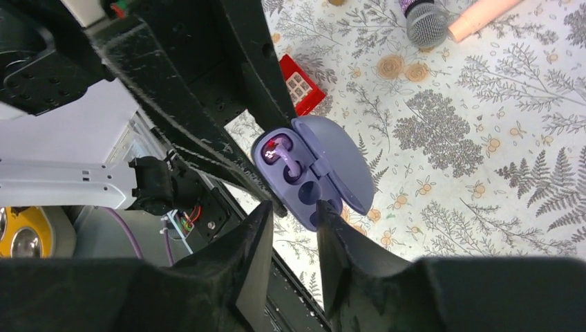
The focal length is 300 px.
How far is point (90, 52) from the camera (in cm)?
20.9
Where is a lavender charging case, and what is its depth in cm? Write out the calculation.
Position in the image: (334, 180)
Endpoints: (280, 198), (355, 145)
Apparent span = √((355 − 280)² + (198 − 145)²) = 92 px
Actual span ≈ 4.7 cm
Depth = focal length × actual span ÷ apparent span = 300 × 4.7 ÷ 92 = 15.3 cm
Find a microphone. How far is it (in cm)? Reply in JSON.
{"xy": [428, 22], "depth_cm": 38.3}
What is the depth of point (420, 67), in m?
0.425
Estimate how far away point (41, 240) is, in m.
0.744
